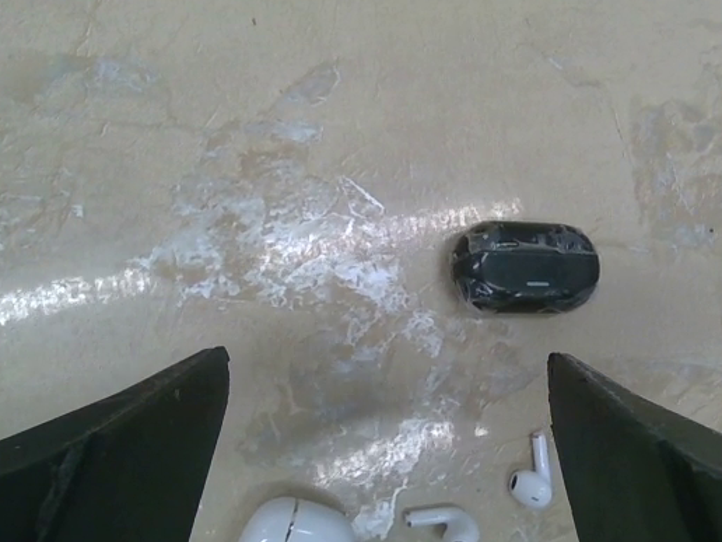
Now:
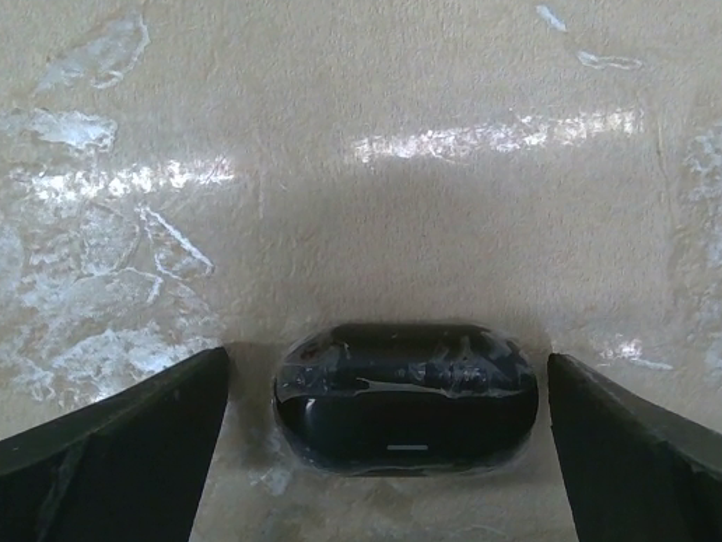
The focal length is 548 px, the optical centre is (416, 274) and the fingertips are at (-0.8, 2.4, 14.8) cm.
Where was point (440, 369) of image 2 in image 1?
[553, 238]
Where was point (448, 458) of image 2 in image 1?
[559, 290]
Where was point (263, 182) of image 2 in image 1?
[411, 157]
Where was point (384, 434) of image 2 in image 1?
[525, 274]
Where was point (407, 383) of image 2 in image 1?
[538, 244]
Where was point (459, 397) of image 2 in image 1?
[566, 253]
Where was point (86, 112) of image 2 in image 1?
[304, 121]
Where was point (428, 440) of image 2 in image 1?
[549, 279]
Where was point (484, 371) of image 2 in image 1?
[576, 240]
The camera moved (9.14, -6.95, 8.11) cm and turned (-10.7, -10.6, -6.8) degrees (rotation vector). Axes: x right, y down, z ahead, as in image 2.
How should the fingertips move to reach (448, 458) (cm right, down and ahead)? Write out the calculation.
In image 1: (559, 290)
Lens distortion: small
With the camera's turn undone = (559, 290) rotated by (10.7, 10.6, 6.8) degrees = (679, 209)
Shift in y = 209 - 458 = -249 px
Pixels from centre = 209 - 274 = -65 px
Depth = (focal length * move down - pixels from centre * move ahead) / shift = (548 * (-6.95) - (-65) * 8.11) / (-249) = (-3808.6 - (-527.15)) / (-249) = -3281.45 / (-249) = 13.2 cm
Right of the camera = (x - centre x) * depth / focal length = (448 - 416) * 13.2 / 548 = 0.8 cm
Down from the camera = (y - centre y) * depth / focal length = (458 - 274) * 13.2 / 548 = 4.4 cm
From the fingertips = (right, down, depth) - fingertips = (0.8, 4.4, 13.2) - (-0.8, 2.4, 14.8) = (1.6, 2.0, -1.6) cm
Would closing now pinch that exact spot? maybe
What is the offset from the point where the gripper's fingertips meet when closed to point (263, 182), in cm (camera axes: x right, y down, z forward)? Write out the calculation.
In image 1: (411, 157)
Lens distortion: small
With the camera's turn undone = (411, 157) rotated by (10.7, 10.6, 6.8) degrees = (538, 47)
Shift in x = 538 - 263 = 275 px
Pixels from centre = 538 - 416 = 122 px
Depth = (focal length * move right - pixels from centre * move ahead) / shift = (548 * 9.14 - 122 * 8.11) / 275 = (5008.72 - 989.42) / 275 = 4019.3 / 275 = 14.6 cm
Right of the camera = (x - centre x) * depth / focal length = (263 - 416) * 14.6 / 548 = -4.1 cm
Down from the camera = (y - centre y) * depth / focal length = (182 - 274) * 14.6 / 548 = -2.5 cm
From the fingertips = (right, down, depth) - fingertips = (-4.1, -2.5, 14.6) - (-0.8, 2.4, 14.8) = (-3.3, -4.9, -0.2) cm
Would closing now pinch that exact spot? no
